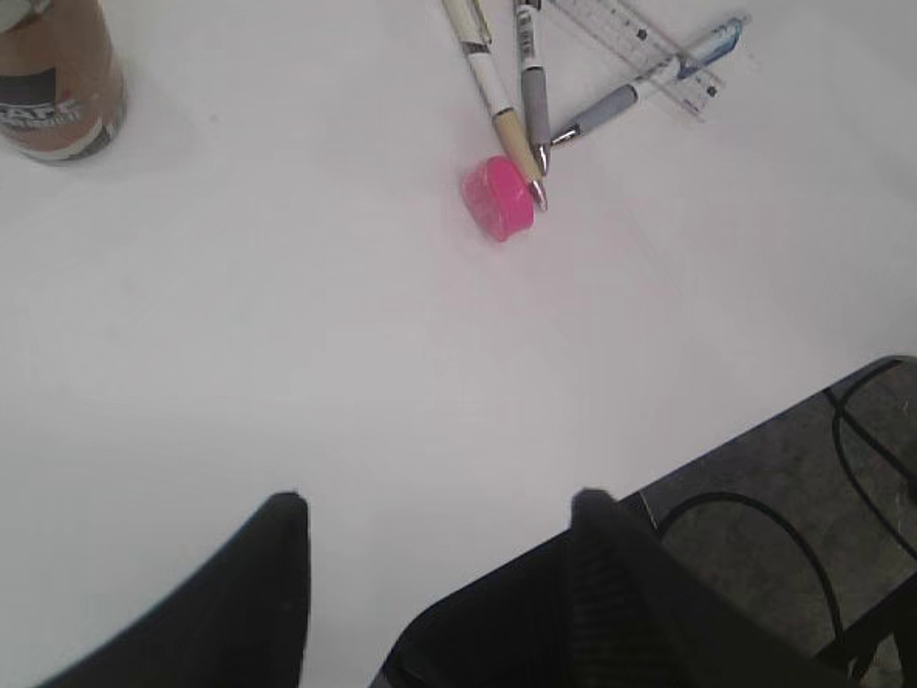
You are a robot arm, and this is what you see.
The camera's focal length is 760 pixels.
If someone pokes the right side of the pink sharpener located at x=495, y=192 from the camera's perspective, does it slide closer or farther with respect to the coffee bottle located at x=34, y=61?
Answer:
closer
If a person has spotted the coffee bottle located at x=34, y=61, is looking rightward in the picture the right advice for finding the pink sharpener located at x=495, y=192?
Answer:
yes
